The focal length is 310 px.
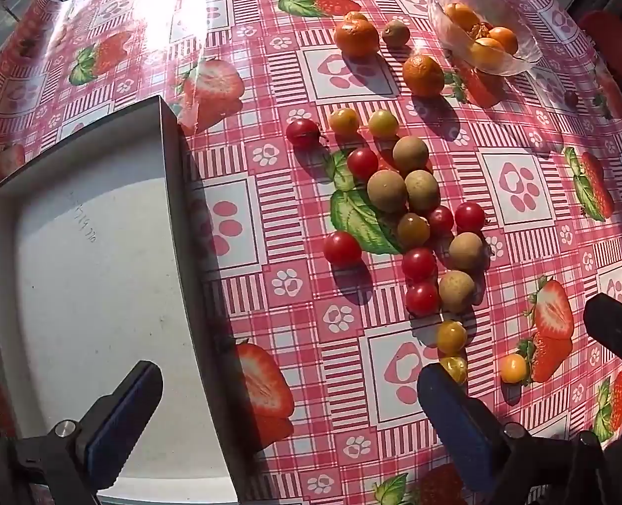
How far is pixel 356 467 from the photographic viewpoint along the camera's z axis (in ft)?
0.562

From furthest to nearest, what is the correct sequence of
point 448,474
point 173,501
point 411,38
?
point 411,38
point 448,474
point 173,501

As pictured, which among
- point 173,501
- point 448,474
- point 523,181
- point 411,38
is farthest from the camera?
point 411,38

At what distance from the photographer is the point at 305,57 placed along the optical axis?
0.746 feet

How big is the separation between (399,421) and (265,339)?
0.348 ft

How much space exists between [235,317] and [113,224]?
0.117m

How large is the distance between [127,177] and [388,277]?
0.204m

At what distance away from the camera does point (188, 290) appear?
16.5 cm

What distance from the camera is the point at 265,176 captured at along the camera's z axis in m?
0.206

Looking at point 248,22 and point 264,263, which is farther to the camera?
point 248,22

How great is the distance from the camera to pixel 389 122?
0.197m

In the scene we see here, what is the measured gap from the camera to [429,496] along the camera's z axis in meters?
0.165

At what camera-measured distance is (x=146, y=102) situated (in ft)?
0.588

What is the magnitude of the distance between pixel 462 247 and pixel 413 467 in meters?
0.156

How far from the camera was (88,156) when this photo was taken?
199 mm

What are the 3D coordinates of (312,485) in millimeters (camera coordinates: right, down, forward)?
(4, 160, 168)

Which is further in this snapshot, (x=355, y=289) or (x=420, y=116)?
(x=420, y=116)

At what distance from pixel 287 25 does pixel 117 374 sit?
0.333 meters

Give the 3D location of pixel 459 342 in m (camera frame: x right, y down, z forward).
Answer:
(0.094, 0.055, 0.172)

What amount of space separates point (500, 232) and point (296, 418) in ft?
0.644

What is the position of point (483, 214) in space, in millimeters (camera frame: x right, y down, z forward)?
(116, -27, 183)

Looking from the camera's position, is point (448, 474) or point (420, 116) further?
point (420, 116)

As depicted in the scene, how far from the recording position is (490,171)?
21.0cm
